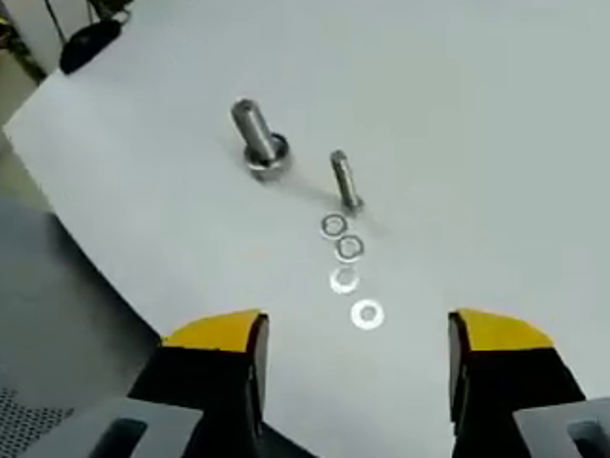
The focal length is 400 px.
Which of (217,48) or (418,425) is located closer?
(418,425)

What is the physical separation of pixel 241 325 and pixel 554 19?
1.377ft

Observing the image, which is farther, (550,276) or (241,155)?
(241,155)

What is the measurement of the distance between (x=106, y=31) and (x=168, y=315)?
44.8cm

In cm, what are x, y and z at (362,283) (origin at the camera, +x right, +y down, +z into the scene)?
(3.6, 3.5, 25.1)

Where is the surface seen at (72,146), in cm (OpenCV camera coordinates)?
(-26.7, -7.9, 39.3)

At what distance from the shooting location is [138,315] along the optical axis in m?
0.286

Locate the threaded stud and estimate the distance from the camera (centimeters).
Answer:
(345, 181), 24.6 centimeters

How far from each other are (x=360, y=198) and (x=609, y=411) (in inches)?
9.20

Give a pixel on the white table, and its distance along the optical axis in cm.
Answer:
(593,65), 27.7 cm

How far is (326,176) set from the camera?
0.294 meters

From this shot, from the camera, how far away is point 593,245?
21.6cm

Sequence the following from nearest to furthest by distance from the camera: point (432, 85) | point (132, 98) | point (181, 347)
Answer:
point (181, 347), point (432, 85), point (132, 98)

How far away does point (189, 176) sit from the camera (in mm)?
327

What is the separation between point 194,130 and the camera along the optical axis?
352 mm

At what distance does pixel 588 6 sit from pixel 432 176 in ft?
1.001

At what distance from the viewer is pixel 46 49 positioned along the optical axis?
5.991ft

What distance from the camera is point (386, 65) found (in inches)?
13.16

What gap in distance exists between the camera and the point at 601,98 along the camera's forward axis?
0.260 m
